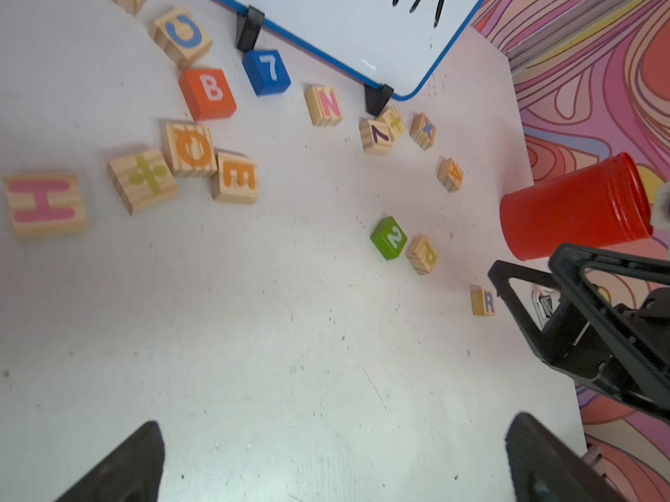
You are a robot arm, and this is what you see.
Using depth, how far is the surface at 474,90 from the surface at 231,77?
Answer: Best guess: 0.448 m.
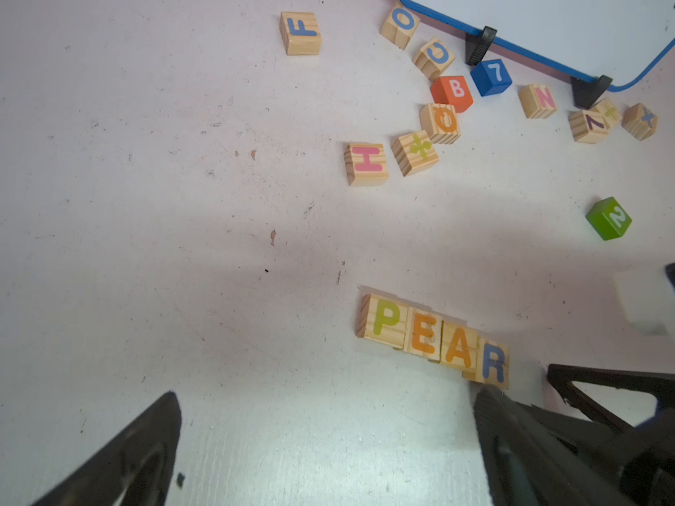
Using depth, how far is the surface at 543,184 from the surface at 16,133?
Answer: Best guess: 0.436 m.
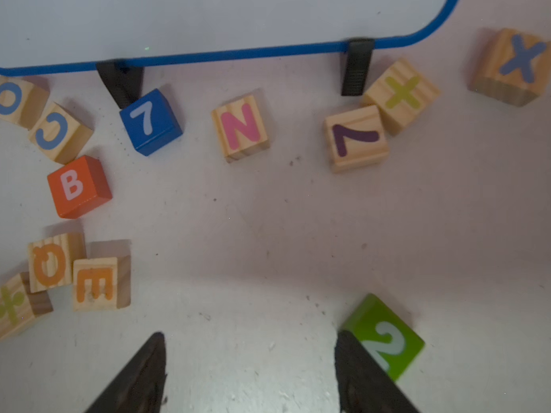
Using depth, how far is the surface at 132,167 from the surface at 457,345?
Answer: Best guess: 0.225 m.
